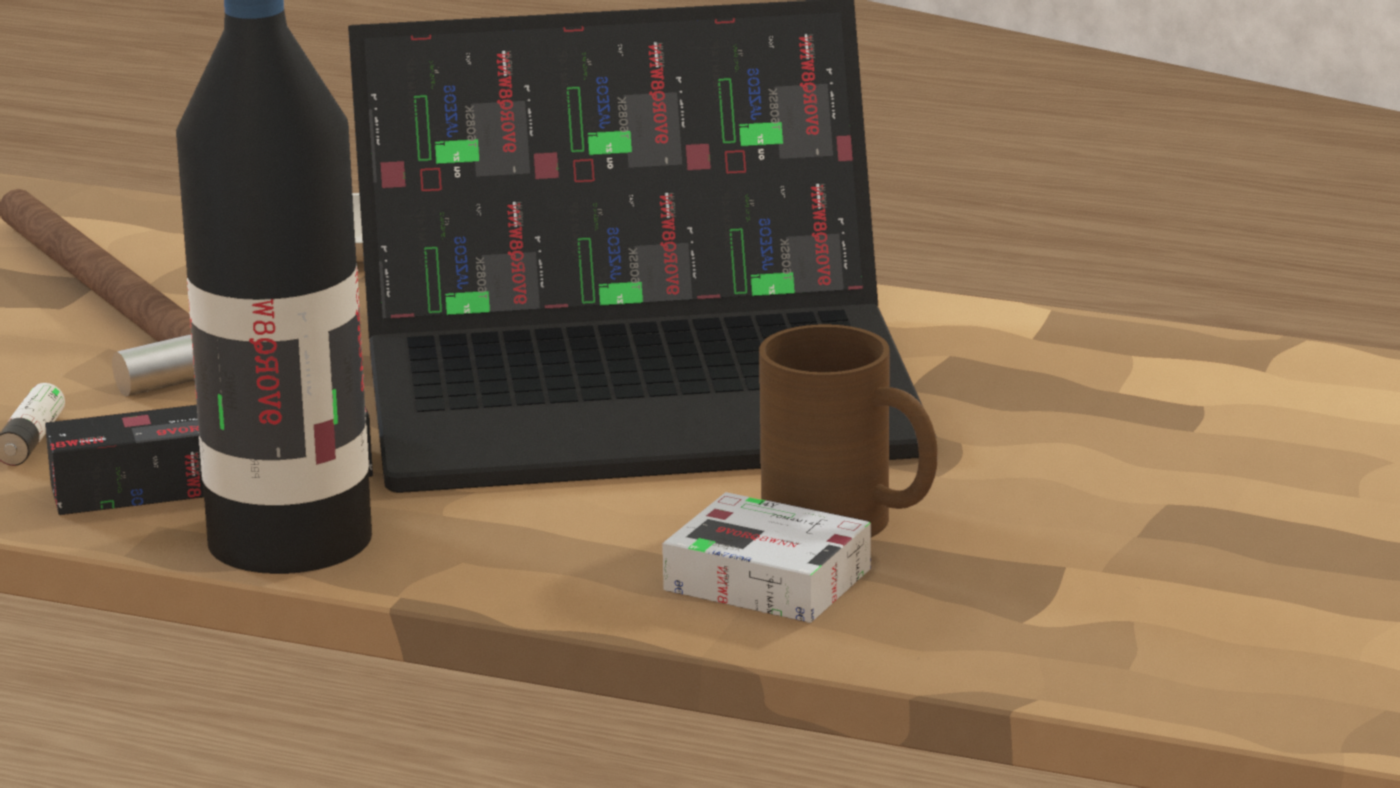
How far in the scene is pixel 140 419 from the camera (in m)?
2.07

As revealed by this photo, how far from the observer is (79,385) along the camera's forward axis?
221.6cm

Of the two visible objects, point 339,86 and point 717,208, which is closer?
point 717,208

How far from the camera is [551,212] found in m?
2.27

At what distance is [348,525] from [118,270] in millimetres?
399

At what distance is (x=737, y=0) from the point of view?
17.937 feet

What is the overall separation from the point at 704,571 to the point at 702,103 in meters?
0.44

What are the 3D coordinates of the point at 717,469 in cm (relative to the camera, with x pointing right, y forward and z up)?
(1.0, 208.4, -4.2)

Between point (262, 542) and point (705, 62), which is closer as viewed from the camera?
point (262, 542)

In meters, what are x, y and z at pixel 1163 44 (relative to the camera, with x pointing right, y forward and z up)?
(0.635, 5.164, 0.479)

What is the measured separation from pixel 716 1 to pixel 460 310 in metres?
3.26

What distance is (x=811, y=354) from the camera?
79.68 inches

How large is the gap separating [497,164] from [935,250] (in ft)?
7.55

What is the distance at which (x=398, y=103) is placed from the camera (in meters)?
2.26

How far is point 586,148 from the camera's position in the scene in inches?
89.42

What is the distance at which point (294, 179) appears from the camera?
6.220ft

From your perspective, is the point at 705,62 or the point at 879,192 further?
the point at 879,192
